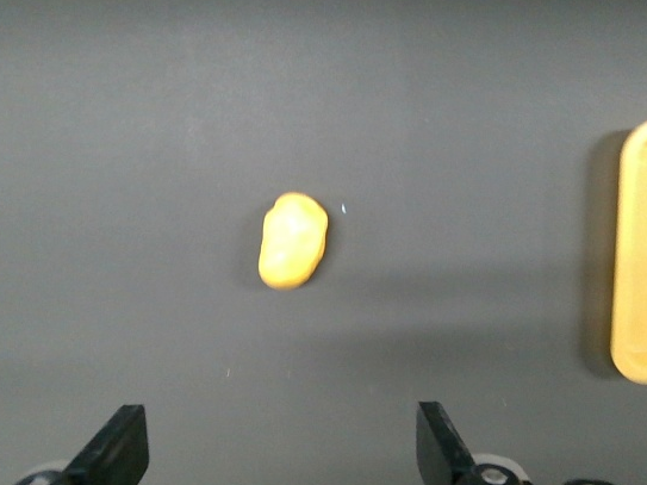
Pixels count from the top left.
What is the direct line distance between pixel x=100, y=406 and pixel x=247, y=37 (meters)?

About 0.430 m

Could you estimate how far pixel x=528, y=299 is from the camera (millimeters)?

About 491 mm

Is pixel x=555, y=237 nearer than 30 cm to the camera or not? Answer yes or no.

No

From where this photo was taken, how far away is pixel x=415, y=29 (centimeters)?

About 45.7 cm

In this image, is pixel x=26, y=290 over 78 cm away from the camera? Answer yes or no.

No

